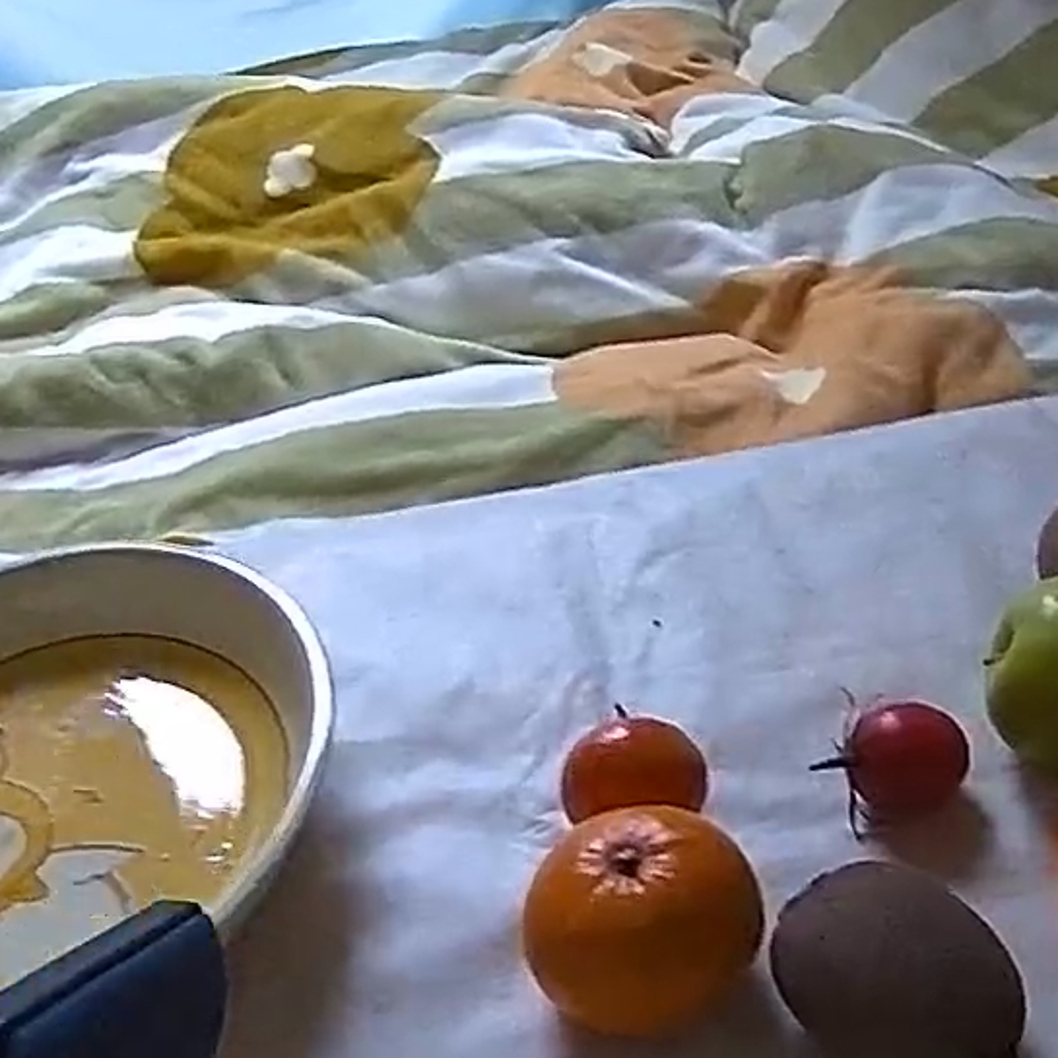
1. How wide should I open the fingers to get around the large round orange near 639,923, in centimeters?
Roughly 5.7 cm.
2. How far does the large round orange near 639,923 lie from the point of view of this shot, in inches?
Maybe 13.0 in.
